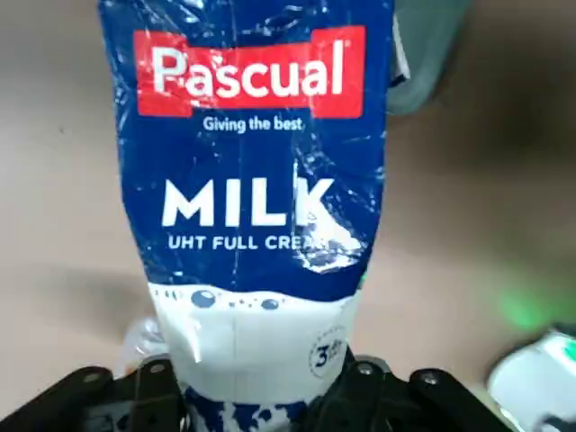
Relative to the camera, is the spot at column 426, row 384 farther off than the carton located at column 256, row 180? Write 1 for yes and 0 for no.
1

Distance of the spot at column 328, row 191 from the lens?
About 75 millimetres.

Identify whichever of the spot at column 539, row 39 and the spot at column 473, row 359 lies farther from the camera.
The spot at column 473, row 359.

